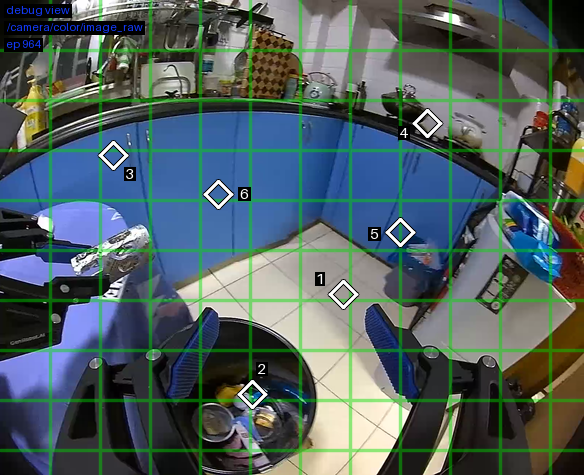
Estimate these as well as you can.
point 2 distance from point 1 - 76.7 cm.
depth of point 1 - 107.0 cm.
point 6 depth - 83.0 cm.
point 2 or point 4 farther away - Point 4.
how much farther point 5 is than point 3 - 69.1 cm.
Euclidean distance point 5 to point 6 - 94.7 cm.
